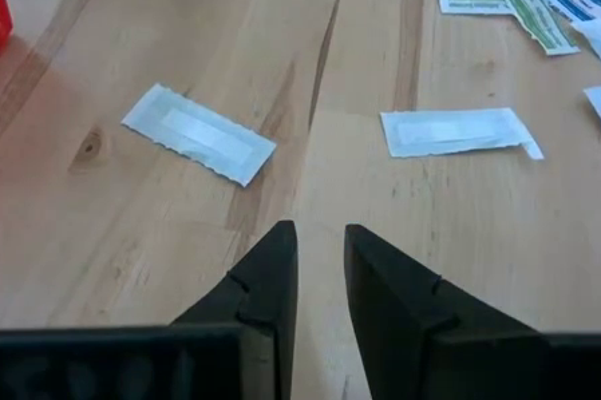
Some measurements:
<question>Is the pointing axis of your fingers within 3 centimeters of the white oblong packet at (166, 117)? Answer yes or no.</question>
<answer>no</answer>
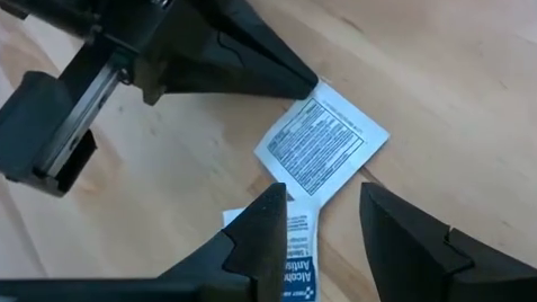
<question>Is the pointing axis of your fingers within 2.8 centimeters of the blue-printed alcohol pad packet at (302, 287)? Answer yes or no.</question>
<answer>no</answer>
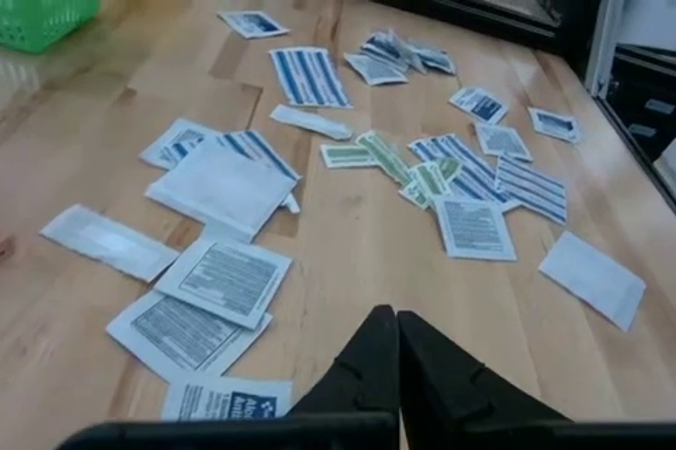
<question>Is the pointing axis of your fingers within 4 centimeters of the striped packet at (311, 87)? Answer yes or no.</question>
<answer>no</answer>
